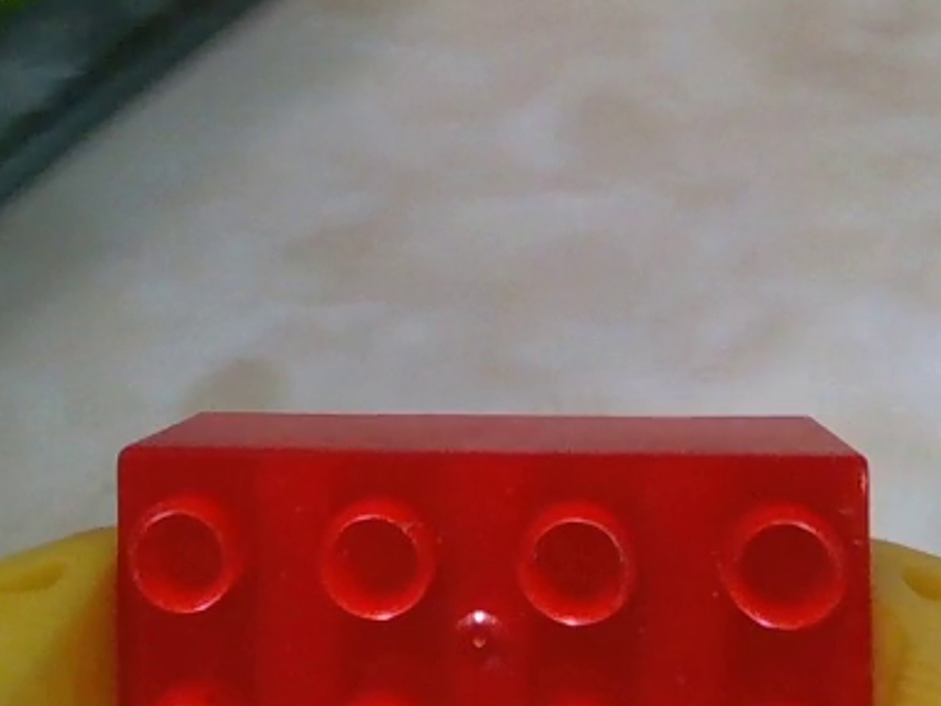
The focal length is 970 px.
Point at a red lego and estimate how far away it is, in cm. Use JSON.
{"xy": [388, 614], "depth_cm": 7.6}
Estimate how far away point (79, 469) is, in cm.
21.0
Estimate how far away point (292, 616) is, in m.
0.079
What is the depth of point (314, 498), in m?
0.080
